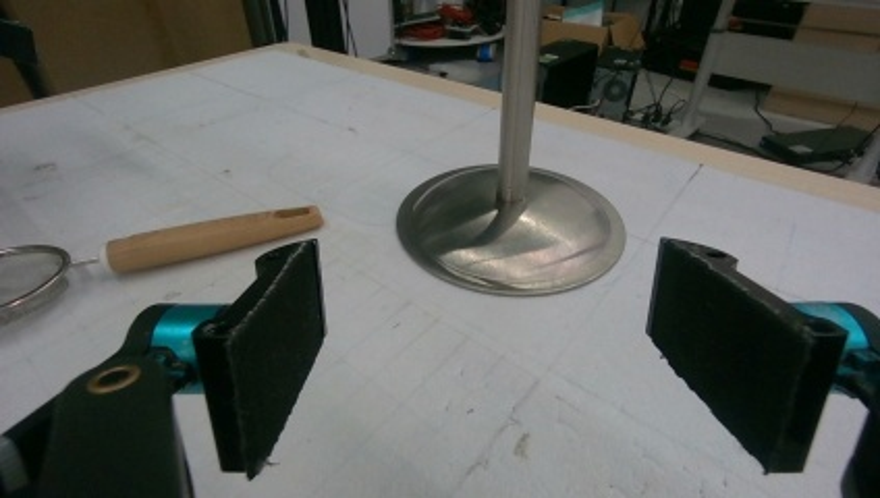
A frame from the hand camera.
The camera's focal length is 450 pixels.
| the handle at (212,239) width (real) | 2.0 centimeters |
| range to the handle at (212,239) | 26.6 centimeters |
